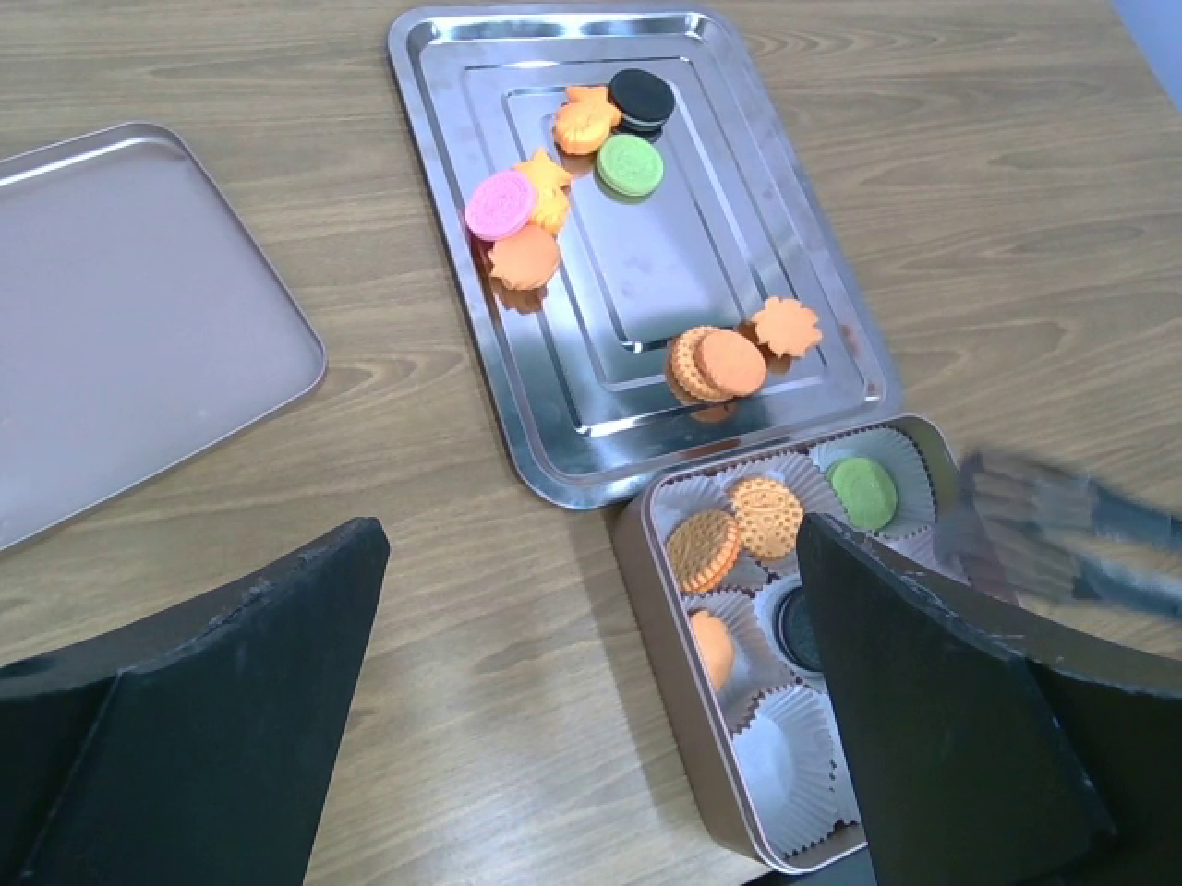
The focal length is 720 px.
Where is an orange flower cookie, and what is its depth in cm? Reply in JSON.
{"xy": [584, 120], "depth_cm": 46.2}
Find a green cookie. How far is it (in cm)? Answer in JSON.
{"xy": [859, 480], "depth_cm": 43.1}
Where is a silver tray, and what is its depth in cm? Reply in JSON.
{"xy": [732, 231], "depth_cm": 48.5}
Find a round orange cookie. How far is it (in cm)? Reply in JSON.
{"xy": [704, 545], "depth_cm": 36.6}
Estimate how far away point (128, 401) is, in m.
0.35
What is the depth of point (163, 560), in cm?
33.2
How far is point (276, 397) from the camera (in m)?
0.37
